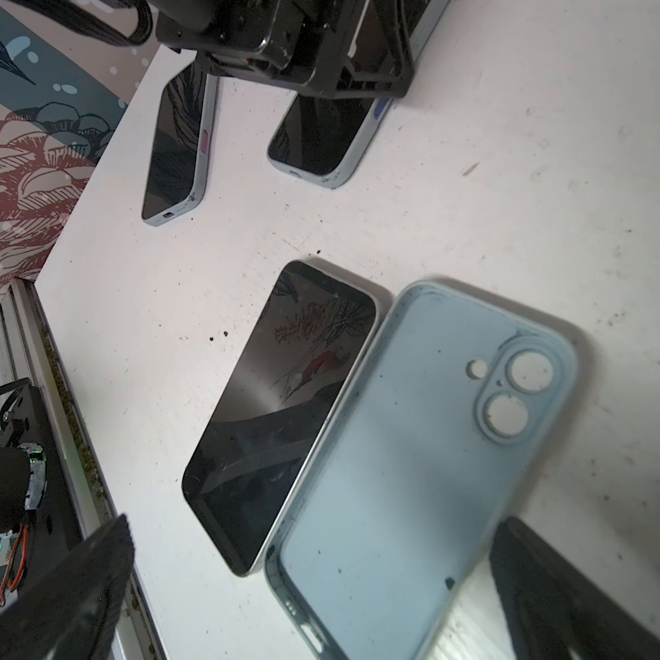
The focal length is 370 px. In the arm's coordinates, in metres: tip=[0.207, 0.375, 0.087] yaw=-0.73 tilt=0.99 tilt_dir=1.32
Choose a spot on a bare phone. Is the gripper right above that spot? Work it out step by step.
Bare phone: pixel (278, 411)
Where the gripper would land: (411, 515)
Gap right in the picture ~ -0.066 m
Gap up in the picture ~ 0.043 m
Picture right, in the arm's axes = (cos(yaw), sin(yaw)) = (cos(-0.73), sin(-0.73)) = (0.745, -0.667)
Picture up, in the arm's axes = (-sin(yaw), cos(yaw)) = (0.667, 0.745)
Move = gap right * picture right + gap up * picture up = -0.066 * (0.745, -0.667) + 0.043 * (0.667, 0.745) = (-0.020, 0.076) m
New position = tip + move = (0.207, 0.375) + (-0.020, 0.076) = (0.187, 0.451) m
Length of the move = sqrt((-0.020)**2 + 0.076**2) = 0.079 m
Lined up (within 0.02 m)? 0.079 >= 0.02, so no
